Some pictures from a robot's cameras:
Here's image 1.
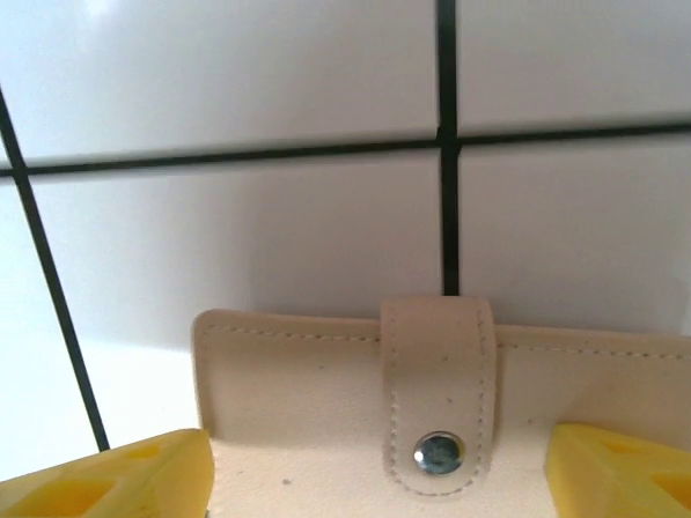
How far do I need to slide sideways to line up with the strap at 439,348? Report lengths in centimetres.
right: 1.1 centimetres
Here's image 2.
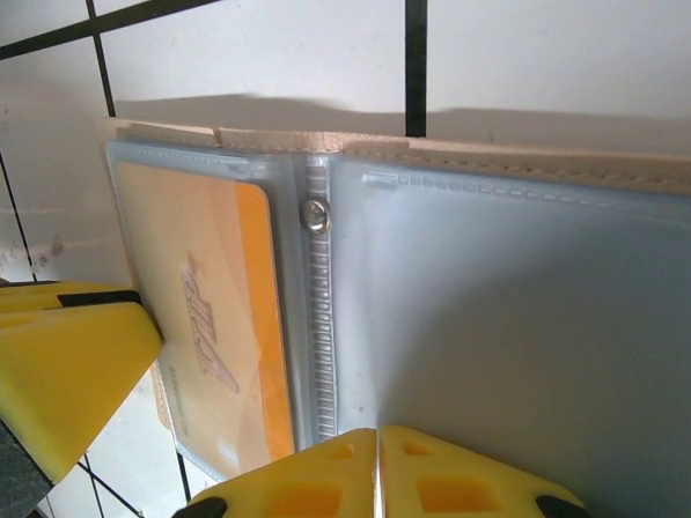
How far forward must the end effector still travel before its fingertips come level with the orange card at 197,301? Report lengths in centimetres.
2.6 centimetres
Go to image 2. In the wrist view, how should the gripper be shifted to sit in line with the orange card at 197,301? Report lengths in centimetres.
left: 4.3 centimetres and up: 2.1 centimetres
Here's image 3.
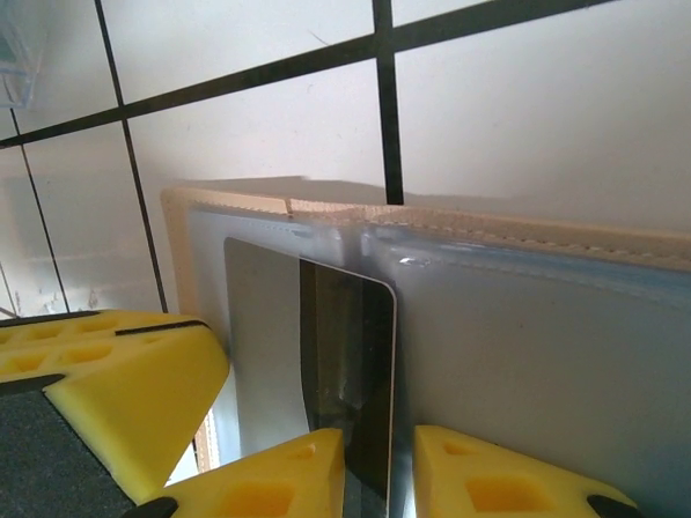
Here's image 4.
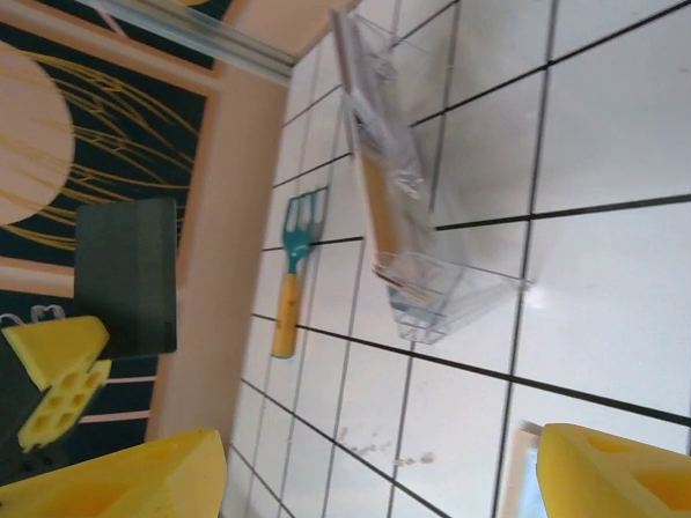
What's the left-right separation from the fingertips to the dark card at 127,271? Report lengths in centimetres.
left: 13.0 centimetres
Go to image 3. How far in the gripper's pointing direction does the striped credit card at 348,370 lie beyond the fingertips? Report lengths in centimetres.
1.0 centimetres
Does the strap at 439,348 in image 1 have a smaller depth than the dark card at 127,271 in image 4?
yes
